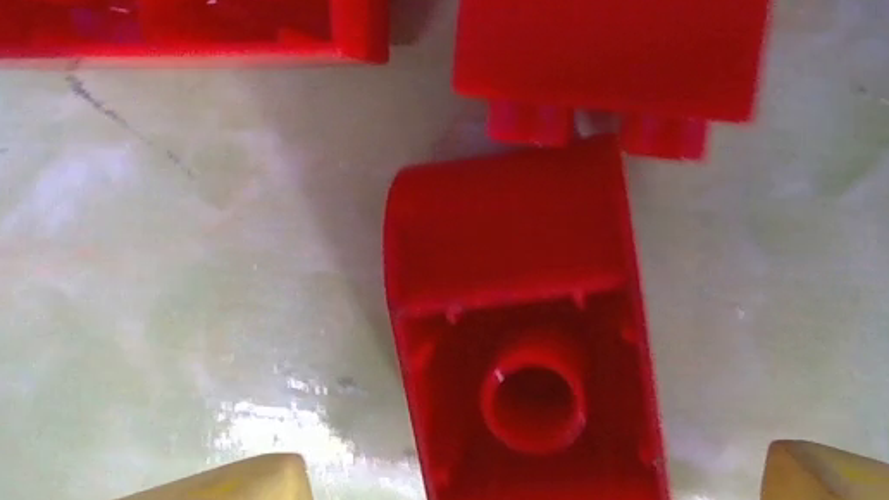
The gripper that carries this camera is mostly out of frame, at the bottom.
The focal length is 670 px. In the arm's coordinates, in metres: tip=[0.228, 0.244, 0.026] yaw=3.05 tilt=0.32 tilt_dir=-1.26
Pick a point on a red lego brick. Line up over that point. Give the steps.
Red lego brick: at (512, 288)
Where the gripper would land: (536, 479)
Gap right in the image ≈ -0.003 m
Gap up in the image ≈ 0.029 m
Image right, in the arm's axes = (cos(yaw), sin(yaw)) = (cos(3.05), sin(3.05)) = (-0.996, 0.091)
Image up, in the arm's axes = (-sin(yaw), cos(yaw)) = (-0.091, -0.996)
Move = gap right × image right + gap up × image up = -0.003 × (-0.996, 0.091) + 0.029 × (-0.091, -0.996) = (0.000, -0.029) m
Target = tip + move = (0.228, 0.244) + (0.000, -0.029) = (0.228, 0.215) m
Distance to move = √(0.000² + (-0.029)²) = 0.029 m
Lined up to begin with (within 0.02 m)? 0.029 ≥ 0.02, so no
